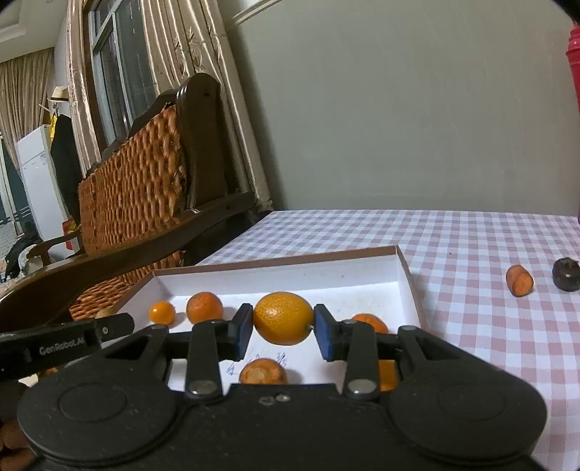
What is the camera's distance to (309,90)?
52.8cm

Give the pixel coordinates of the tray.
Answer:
(326, 270)

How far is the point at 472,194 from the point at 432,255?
0.726 ft

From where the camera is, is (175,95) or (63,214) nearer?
(175,95)

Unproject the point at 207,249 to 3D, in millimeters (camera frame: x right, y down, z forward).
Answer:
(-166, 10, 577)

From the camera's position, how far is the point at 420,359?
6.5cm

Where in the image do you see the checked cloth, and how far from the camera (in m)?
[471, 326], 0.189 m

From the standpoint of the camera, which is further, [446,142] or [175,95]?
[175,95]

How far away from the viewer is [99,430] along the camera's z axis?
34 millimetres

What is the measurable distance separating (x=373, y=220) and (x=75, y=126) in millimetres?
2102

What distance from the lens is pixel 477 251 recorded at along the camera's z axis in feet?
0.938

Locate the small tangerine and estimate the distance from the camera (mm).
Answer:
(161, 312), 292 mm

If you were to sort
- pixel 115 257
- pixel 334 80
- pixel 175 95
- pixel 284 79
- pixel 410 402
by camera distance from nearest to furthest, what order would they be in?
1. pixel 410 402
2. pixel 115 257
3. pixel 334 80
4. pixel 284 79
5. pixel 175 95

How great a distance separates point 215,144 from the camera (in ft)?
2.040

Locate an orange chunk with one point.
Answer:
(519,279)

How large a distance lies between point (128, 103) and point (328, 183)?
50.80 inches

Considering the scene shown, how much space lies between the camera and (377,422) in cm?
4.4

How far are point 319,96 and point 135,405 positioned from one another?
1.985 ft

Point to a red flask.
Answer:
(574, 54)

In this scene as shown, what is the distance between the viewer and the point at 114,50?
3.885 feet

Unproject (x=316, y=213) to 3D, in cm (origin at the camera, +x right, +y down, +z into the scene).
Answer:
(7.2, -6.8, 57.8)

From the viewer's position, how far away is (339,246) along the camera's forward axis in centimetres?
40.6
